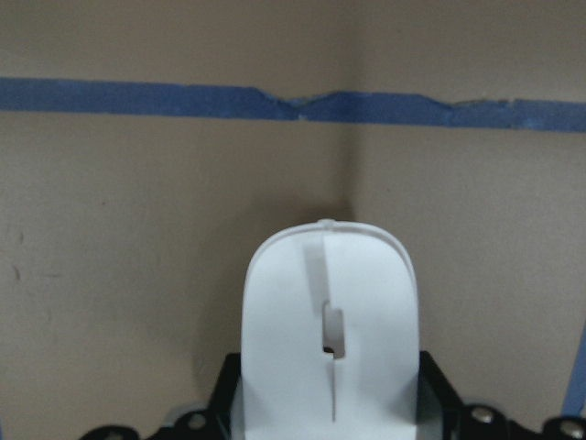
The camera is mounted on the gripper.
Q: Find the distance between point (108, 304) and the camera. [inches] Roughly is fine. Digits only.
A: 6
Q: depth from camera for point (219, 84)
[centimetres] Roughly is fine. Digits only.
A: 14
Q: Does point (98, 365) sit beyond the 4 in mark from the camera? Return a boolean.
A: True
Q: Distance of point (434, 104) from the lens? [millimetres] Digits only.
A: 142
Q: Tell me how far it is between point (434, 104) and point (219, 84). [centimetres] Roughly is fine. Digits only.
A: 7
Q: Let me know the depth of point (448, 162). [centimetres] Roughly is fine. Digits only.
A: 15
